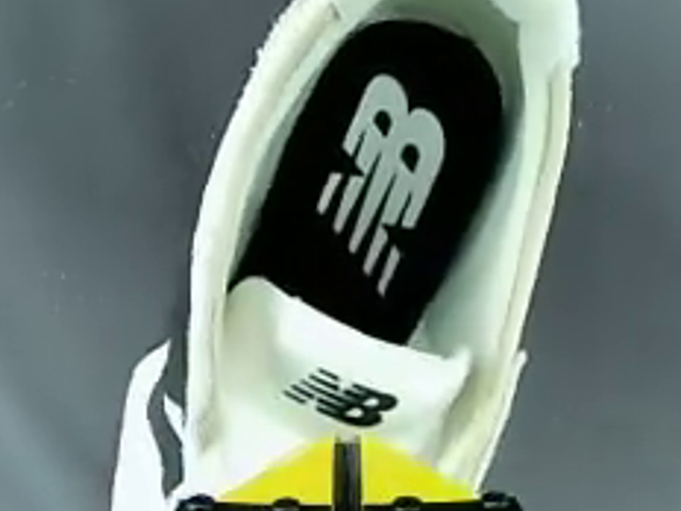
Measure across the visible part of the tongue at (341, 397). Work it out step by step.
Real span ~ 4.7 cm
Endpoints: (221, 384), (446, 409)
Apparent span = sqrt((446 - 221)**2 + (409 - 384)**2) = 226 px
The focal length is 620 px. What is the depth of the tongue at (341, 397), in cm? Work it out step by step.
Depth = focal length * real span / apparent span = 620 * 4.7 / 226 = 12.9 cm
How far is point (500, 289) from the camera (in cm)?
13.5
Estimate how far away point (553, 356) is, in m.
0.23
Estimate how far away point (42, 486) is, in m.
0.23
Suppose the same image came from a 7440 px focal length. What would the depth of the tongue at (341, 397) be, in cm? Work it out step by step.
Depth = focal length * real span / apparent span = 7440 * 4.7 / 226 = 154.7 cm
